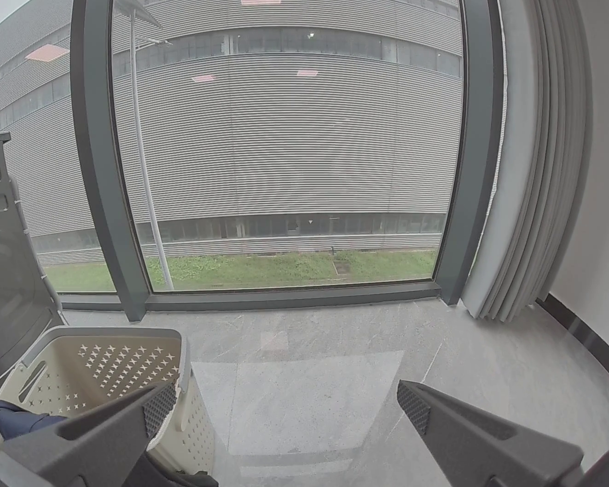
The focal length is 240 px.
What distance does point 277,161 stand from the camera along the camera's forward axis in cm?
87.1

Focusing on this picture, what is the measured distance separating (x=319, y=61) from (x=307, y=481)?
124.1cm

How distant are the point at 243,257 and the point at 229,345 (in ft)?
1.22

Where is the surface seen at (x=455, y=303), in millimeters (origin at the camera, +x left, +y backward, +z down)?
(-741, -1052, 278)

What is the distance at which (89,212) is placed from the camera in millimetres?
789

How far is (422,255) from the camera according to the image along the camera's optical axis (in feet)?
3.68

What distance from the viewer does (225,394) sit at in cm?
60.9

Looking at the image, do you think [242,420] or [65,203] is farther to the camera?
[65,203]

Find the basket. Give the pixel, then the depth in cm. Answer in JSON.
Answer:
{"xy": [105, 369], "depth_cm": 40.4}

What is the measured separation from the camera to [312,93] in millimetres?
793

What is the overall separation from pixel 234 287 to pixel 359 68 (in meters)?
1.03

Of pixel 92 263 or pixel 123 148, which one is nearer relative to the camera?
pixel 123 148

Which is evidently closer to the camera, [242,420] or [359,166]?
[242,420]

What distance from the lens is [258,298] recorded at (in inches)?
39.64

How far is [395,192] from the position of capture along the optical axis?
3.215 feet

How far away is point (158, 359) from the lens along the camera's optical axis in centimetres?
41.6

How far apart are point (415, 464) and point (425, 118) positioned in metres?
1.16

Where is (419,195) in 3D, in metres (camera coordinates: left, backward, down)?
(-0.500, -1.000, -0.211)
